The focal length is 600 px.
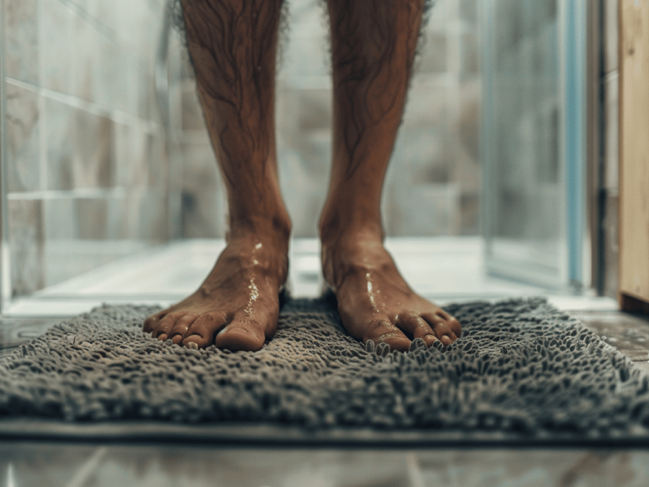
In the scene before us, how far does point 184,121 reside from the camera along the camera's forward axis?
8.87ft

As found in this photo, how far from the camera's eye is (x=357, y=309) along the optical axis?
2.77 feet

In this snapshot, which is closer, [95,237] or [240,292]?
[240,292]

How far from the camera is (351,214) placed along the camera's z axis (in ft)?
3.17

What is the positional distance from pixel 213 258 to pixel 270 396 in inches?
63.5

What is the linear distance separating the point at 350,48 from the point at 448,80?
1.94 metres

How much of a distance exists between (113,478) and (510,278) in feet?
4.37

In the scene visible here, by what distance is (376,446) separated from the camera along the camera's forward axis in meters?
0.51

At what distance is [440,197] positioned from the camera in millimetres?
2746

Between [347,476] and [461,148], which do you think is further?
[461,148]

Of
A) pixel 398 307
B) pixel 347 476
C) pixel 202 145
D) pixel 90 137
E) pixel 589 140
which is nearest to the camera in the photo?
pixel 347 476

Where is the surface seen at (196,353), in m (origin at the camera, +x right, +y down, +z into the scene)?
(-0.15, 0.13, 0.71)

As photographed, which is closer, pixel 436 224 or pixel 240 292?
pixel 240 292

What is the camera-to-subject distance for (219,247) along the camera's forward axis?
8.03 ft

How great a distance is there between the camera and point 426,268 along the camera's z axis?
1.87m

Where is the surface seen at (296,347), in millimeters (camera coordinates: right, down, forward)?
(-36, 133, 766)

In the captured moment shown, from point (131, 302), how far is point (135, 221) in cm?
94

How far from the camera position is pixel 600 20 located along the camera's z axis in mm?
1242

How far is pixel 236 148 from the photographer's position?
0.91 m

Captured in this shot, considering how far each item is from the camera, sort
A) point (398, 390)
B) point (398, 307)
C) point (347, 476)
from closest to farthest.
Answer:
point (347, 476)
point (398, 390)
point (398, 307)

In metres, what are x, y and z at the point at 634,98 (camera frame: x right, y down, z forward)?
(0.55, -0.26, 1.09)

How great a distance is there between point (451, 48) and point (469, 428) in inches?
98.5

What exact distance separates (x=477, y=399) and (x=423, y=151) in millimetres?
2258
